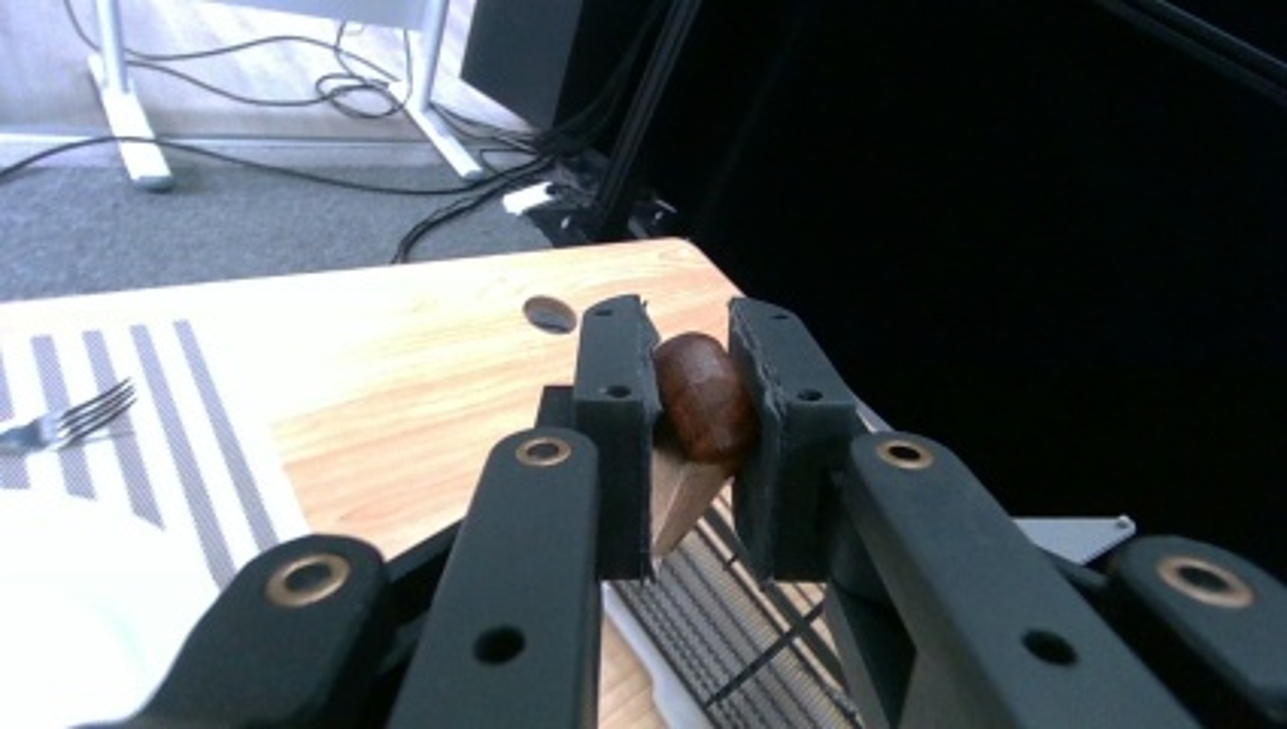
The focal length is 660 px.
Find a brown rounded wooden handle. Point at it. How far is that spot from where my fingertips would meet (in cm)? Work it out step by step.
Where the fingertips would meet: at (702, 376), depth ≈ 11.2 cm
Brown rounded wooden handle: at (708, 402), depth ≈ 9.8 cm
Forward = object depth - fingertip depth = 9.8 - 11.2 = -1.4 cm
Right of the fingertips ≈ 0.0 cm
Down from the fingertips ≈ 0.4 cm
Distance = √(forward² + right² + down²) = √((-1.4)² + 0.0² + 0.4²) = 1.5 cm
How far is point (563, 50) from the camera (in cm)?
182.9
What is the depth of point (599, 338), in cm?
9.9
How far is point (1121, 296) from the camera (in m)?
1.104
